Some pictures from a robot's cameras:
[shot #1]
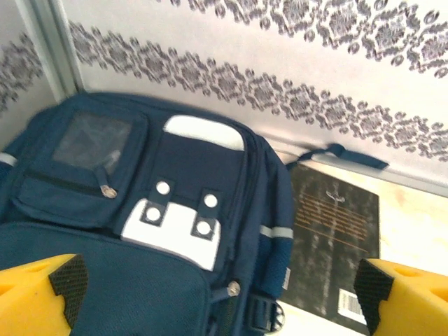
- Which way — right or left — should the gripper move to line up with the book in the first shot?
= right
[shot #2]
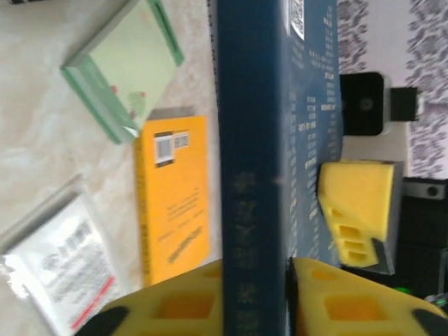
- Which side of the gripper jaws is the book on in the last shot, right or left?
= left
